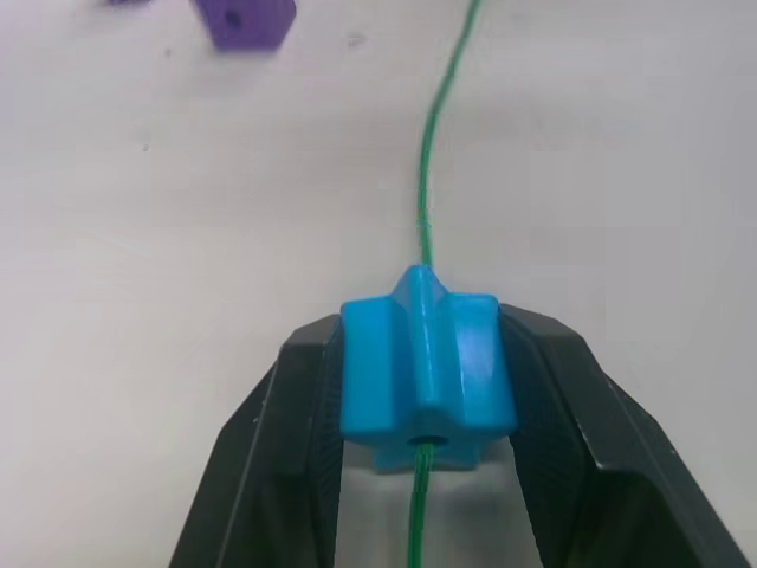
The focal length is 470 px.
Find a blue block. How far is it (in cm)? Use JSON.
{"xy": [424, 378], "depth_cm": 7.6}
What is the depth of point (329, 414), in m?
0.073
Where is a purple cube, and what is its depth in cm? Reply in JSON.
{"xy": [240, 24], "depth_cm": 18.6}
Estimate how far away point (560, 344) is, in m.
0.073
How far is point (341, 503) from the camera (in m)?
0.095
